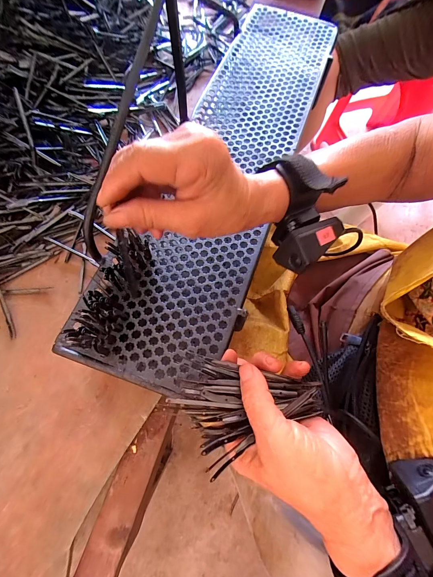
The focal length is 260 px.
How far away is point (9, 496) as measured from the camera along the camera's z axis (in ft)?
0.873

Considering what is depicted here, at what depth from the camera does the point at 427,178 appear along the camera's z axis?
0.237 meters

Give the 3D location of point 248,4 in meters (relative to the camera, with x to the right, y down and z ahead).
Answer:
(0.070, -0.624, 0.570)

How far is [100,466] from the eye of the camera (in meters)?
0.279

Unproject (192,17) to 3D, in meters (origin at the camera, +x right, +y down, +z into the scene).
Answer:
(-0.050, -0.560, 0.537)

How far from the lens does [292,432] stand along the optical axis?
168 mm

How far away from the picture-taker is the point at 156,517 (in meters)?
0.706

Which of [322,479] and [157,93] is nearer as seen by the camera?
[322,479]

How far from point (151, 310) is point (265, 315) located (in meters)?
0.192

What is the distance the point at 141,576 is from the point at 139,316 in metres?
0.798

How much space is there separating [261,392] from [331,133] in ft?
3.887

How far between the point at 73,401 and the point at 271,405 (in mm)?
235

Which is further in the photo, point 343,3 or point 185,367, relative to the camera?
point 343,3

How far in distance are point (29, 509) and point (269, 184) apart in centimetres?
37.4

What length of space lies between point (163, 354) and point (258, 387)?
0.288 feet

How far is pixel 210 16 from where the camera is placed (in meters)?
0.514

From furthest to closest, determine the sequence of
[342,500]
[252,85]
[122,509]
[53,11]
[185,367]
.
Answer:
[53,11]
[252,85]
[122,509]
[185,367]
[342,500]

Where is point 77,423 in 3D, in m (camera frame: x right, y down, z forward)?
(-0.151, 0.147, 0.292)

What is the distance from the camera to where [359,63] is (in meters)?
0.589

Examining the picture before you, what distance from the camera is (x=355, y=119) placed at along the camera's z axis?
44.16 inches

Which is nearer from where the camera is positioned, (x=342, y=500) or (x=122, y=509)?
(x=342, y=500)

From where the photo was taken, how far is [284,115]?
34.8 centimetres

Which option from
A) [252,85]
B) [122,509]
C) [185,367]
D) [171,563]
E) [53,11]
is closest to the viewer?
[185,367]
